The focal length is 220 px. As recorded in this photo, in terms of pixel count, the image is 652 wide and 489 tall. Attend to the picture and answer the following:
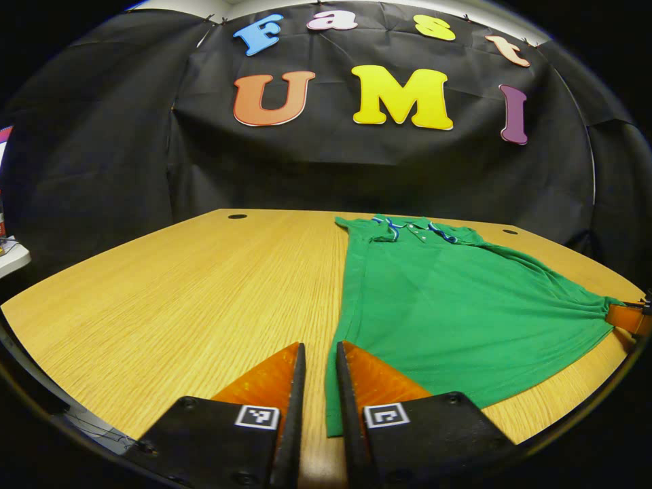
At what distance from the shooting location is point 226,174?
70.1 cm

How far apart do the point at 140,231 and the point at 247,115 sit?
60.5cm

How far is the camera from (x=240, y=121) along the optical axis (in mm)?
614

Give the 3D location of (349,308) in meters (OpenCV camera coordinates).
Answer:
(0.022, 0.067, 0.193)

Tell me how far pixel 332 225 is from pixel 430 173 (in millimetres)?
397

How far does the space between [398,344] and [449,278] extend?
148 mm

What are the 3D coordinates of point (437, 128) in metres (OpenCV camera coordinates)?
(0.359, -0.421, 0.534)

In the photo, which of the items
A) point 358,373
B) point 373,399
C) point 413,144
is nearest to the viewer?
point 373,399

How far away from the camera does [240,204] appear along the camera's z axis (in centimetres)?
74.6

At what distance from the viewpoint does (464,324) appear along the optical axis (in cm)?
16.1

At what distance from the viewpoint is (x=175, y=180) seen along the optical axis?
67.1 centimetres

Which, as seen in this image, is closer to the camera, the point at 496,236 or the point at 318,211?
the point at 496,236

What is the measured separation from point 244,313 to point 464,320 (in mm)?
208

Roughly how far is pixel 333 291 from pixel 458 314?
13.6 centimetres

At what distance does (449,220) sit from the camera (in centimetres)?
60.4

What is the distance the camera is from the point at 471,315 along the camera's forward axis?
17.3 centimetres

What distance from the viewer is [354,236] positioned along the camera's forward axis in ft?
1.284

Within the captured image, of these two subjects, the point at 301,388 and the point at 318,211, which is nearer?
the point at 301,388

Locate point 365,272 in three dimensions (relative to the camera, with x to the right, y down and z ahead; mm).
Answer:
(50, 40, 267)

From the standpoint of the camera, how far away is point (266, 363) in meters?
0.104

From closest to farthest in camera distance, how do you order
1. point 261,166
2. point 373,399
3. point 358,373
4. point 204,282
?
point 373,399, point 358,373, point 204,282, point 261,166

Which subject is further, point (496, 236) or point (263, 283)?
point (496, 236)

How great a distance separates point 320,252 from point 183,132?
803mm
